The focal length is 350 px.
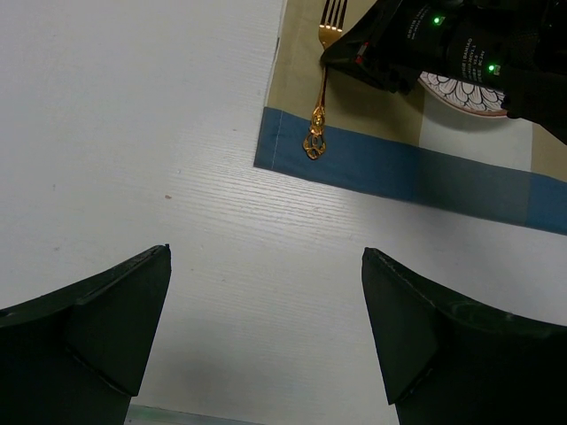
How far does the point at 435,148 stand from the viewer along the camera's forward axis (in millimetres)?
399

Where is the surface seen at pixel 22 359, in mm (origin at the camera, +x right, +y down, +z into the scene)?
(-48, 27, 66)

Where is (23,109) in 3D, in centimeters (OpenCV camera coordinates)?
(-26.5, -11.2, 36.0)

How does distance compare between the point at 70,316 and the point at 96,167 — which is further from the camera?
the point at 96,167

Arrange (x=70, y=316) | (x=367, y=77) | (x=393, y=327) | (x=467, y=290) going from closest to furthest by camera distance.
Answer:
(x=70, y=316) → (x=393, y=327) → (x=367, y=77) → (x=467, y=290)

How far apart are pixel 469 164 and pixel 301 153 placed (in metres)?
0.198

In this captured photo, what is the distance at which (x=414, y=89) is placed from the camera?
0.405 metres

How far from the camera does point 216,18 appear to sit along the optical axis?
394 millimetres

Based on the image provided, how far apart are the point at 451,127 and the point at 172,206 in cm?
33.0

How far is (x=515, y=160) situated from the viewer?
40.8 cm

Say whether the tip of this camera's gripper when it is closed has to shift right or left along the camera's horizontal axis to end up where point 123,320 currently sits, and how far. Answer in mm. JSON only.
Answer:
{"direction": "left", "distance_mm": 42}

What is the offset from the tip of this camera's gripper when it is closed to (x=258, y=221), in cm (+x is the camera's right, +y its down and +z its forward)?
(-1.4, -1.0, 22.2)

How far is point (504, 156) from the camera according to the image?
0.407 metres

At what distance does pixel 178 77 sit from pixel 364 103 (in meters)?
0.210

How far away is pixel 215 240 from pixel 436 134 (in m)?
0.279

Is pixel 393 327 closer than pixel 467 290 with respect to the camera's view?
Yes

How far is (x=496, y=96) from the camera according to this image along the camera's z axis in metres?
0.409

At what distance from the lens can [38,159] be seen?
356mm

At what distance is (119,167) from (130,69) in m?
0.111

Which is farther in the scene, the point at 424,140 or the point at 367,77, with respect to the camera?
the point at 424,140

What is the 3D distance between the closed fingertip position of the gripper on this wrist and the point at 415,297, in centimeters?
7.2

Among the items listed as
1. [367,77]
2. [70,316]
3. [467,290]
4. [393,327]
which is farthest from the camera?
[467,290]

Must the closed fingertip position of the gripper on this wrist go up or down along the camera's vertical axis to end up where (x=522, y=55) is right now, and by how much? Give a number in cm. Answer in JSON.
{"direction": "up", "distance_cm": 11.5}

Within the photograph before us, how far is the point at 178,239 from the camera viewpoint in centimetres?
36.0

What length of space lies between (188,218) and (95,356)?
0.916ft

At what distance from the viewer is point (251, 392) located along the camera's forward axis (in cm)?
35.0

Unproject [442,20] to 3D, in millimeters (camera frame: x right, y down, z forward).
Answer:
(126, -149, 262)
